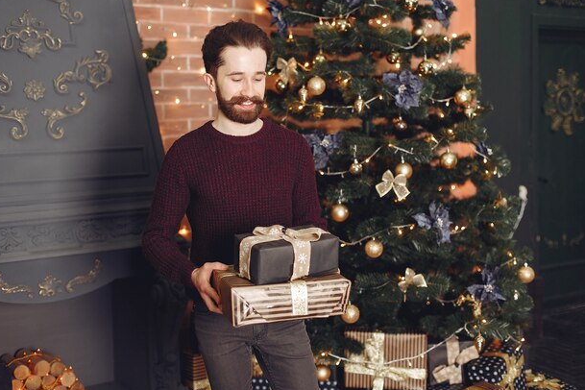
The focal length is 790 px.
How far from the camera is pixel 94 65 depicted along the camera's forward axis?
3.12m

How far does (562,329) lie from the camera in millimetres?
5249

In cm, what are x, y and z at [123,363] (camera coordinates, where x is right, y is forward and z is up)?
(-79, 371, -79)

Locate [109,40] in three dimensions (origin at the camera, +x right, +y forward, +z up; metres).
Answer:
(-0.73, 3.16, 0.61)

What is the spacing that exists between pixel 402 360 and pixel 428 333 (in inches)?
7.0

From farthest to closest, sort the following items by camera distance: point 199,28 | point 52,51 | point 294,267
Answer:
point 199,28 → point 52,51 → point 294,267

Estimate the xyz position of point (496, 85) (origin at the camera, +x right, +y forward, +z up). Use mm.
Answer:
(1319, 5144, 713)

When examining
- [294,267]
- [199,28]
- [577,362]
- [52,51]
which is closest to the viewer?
[294,267]

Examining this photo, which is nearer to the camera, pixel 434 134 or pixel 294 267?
pixel 294 267

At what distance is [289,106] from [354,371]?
1185mm

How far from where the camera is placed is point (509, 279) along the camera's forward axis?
139 inches

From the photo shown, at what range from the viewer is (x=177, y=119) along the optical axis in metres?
3.79

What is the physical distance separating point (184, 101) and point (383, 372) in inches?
61.7

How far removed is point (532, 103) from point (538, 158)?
447 millimetres

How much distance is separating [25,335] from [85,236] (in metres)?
0.80

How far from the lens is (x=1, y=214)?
2.86 metres

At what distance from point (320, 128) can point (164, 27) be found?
875 millimetres

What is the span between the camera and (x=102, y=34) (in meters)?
3.14

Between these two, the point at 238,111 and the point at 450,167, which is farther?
the point at 450,167

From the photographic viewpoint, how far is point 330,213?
11.4 feet

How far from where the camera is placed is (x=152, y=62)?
11.4 feet

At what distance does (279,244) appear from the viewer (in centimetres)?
205
